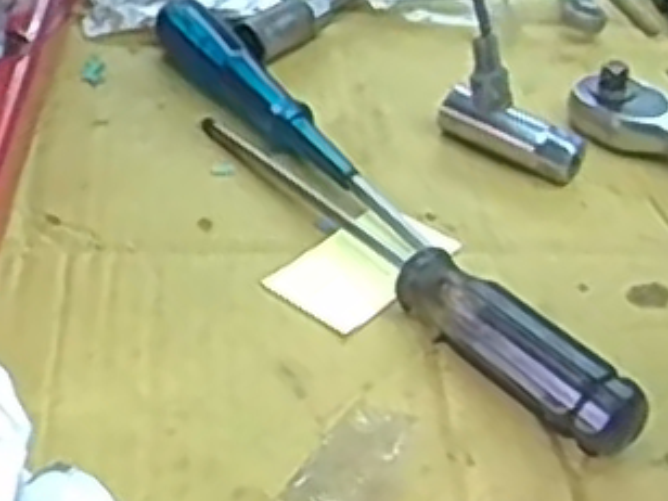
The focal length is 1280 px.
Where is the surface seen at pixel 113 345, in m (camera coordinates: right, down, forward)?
(-0.081, 0.035, 0.465)

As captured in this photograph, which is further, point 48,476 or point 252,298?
point 252,298

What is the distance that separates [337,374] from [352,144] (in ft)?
0.49

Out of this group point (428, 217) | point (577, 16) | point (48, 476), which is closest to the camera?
point (48, 476)

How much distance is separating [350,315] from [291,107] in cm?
11.9

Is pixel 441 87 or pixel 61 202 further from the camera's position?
pixel 441 87

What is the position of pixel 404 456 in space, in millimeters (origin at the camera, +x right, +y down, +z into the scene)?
(23, 69, 432)

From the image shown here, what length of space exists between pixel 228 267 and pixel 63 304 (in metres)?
0.07

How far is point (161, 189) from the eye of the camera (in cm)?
54.2

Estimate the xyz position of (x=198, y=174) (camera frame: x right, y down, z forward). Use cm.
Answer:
(-5.9, -3.3, 55.1)

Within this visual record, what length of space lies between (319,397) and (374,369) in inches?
0.98

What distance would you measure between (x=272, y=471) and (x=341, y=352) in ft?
0.22

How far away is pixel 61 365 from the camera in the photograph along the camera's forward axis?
45.4 cm

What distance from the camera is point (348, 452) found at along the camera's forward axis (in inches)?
16.65

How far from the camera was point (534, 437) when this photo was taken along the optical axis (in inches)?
17.46

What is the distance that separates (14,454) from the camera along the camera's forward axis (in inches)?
14.56

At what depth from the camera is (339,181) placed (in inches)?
21.28

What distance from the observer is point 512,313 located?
45.6 cm

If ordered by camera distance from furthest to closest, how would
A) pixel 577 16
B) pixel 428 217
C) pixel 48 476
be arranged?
pixel 577 16, pixel 428 217, pixel 48 476

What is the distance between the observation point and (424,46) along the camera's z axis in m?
0.64

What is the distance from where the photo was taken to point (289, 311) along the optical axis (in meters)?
0.49

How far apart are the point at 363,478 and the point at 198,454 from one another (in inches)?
2.19

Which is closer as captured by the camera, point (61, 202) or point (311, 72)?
point (61, 202)
